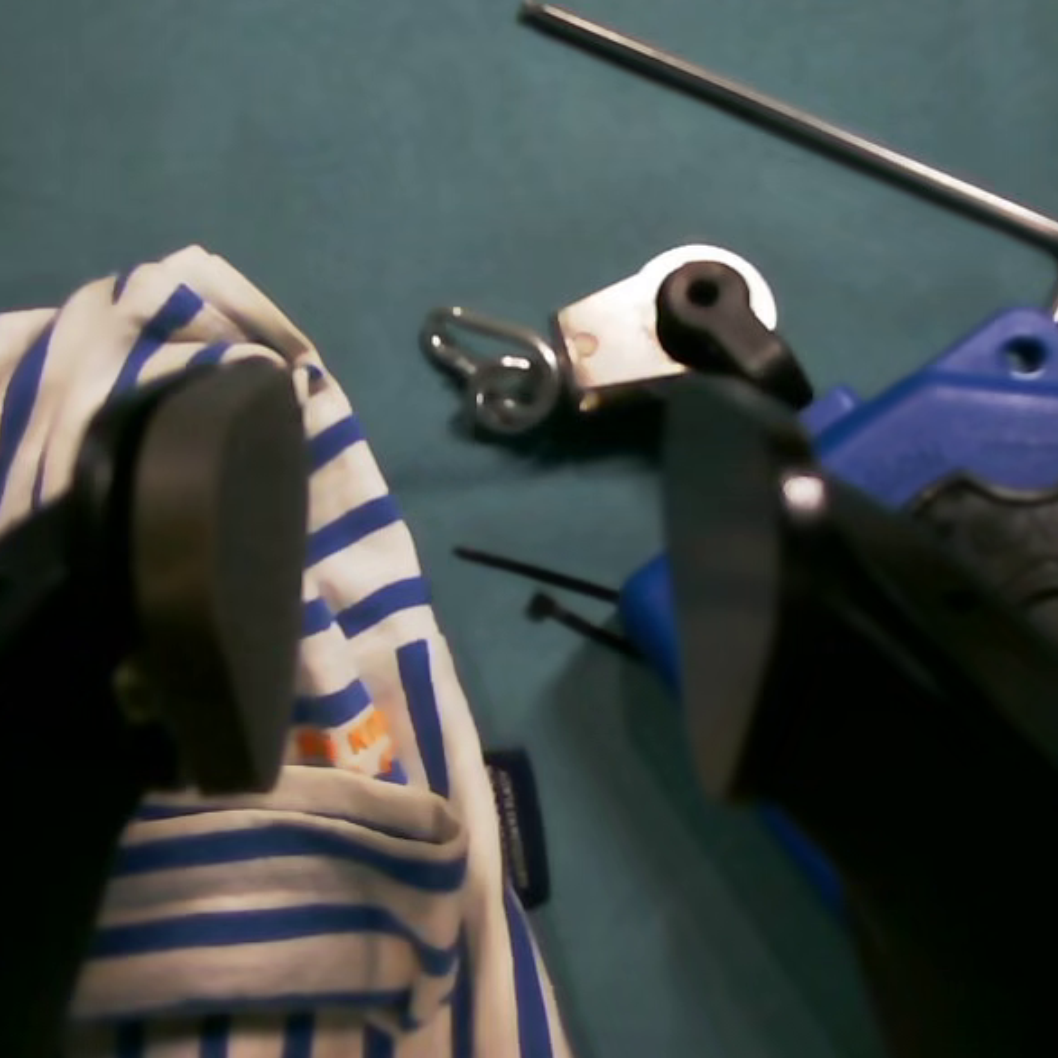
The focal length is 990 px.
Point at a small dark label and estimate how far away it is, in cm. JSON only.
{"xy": [515, 822], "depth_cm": 20.3}
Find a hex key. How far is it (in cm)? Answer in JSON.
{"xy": [862, 152], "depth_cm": 22.0}
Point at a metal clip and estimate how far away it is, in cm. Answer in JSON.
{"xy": [584, 343], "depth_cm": 20.2}
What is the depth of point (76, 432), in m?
0.200
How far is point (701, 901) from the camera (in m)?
0.199
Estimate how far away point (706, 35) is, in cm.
22.9
